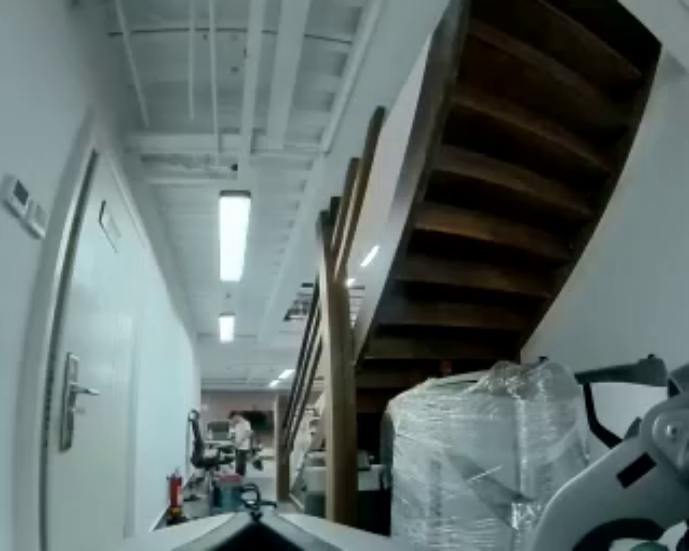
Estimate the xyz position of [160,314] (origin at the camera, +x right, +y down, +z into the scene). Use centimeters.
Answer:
(-146.1, 26.8, 233.1)

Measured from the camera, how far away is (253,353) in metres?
3.12

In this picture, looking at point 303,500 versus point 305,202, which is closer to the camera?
point 303,500

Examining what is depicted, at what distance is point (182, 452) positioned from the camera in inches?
98.94

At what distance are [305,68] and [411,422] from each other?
1933mm

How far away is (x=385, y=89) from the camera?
185.3 cm

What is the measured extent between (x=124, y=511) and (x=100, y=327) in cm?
117.5

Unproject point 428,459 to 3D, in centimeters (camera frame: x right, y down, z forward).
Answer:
(39.0, 74.5, 125.3)

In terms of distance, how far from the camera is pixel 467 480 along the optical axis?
1.09 meters

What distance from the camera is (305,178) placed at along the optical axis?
247.6 centimetres

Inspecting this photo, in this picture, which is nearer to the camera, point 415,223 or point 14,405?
point 14,405

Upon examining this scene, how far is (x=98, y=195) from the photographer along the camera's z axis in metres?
1.32

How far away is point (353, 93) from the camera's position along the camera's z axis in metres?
1.86

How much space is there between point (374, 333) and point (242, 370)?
5.224 ft

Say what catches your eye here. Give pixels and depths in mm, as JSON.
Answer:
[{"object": "staircase", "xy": [512, 130], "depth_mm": 1761}]

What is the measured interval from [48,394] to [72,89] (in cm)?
128.5

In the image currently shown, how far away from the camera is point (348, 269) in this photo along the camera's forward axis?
2.39m

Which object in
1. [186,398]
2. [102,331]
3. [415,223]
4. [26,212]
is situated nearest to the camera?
[26,212]
